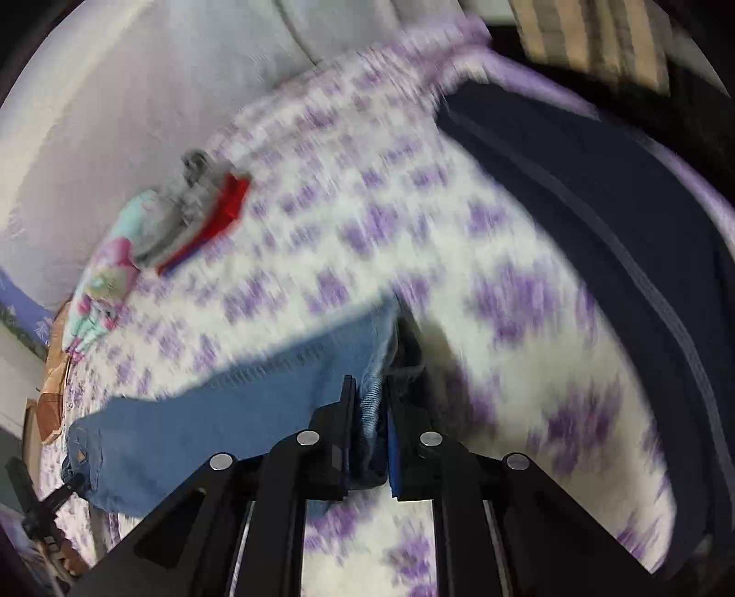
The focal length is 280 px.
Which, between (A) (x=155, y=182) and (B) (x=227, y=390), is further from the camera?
(A) (x=155, y=182)

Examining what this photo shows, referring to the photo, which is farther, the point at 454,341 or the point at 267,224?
the point at 267,224

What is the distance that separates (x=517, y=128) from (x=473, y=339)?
29.9 cm

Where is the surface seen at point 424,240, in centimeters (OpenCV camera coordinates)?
(4.8, -6.2, 23.4)

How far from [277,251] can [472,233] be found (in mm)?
215

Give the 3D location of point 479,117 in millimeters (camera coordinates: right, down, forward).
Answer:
(161, -283, 316)

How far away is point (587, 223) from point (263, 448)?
0.996 feet

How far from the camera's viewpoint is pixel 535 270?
0.576 feet

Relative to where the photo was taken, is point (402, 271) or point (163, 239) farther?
point (163, 239)

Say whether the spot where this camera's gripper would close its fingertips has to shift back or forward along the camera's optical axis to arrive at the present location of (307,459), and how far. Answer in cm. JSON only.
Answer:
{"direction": "back", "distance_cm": 5.8}

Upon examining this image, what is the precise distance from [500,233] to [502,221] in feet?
0.053

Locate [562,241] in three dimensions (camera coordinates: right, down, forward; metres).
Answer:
(0.149, -0.055, 0.176)

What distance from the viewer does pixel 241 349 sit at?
0.248m

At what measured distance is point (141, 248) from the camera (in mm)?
391

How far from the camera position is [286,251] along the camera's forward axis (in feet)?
1.006

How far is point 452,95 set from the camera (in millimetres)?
384

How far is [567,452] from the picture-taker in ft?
0.359

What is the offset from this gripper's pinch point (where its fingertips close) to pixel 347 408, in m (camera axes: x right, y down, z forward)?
(-0.009, -0.003, -0.033)

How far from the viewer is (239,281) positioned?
311 millimetres

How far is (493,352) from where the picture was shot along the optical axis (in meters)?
0.159

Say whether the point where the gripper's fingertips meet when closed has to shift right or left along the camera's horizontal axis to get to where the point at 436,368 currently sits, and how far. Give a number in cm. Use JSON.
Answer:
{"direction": "right", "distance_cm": 4.0}

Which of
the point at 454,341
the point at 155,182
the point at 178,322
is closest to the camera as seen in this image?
the point at 454,341

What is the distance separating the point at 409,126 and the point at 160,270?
20.52 inches

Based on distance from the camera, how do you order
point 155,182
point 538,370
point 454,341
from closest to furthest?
point 538,370, point 454,341, point 155,182

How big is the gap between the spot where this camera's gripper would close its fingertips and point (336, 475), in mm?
64

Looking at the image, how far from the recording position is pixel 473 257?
8.00 inches

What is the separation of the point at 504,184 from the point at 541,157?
67 millimetres
